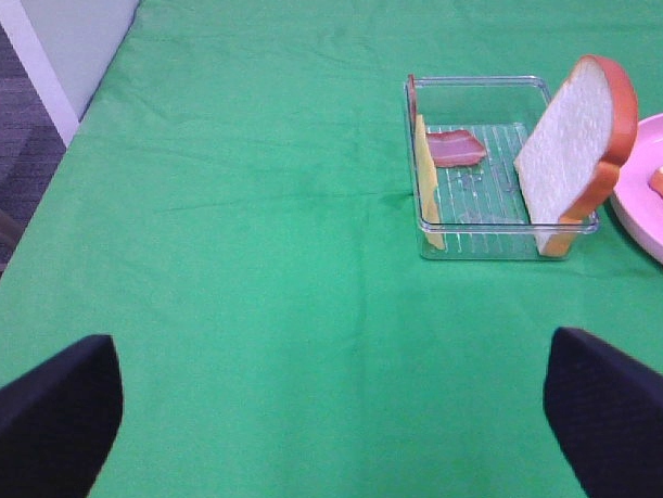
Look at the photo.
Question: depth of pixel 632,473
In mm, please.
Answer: ~93 mm

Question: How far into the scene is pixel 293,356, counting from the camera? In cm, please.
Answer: ~39.1 cm

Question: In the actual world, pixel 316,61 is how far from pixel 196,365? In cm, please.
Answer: ~38.8 cm

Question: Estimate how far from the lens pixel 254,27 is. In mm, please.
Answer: ~666 mm

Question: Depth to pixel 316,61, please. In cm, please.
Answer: ~61.9 cm

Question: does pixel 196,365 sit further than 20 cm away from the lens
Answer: yes

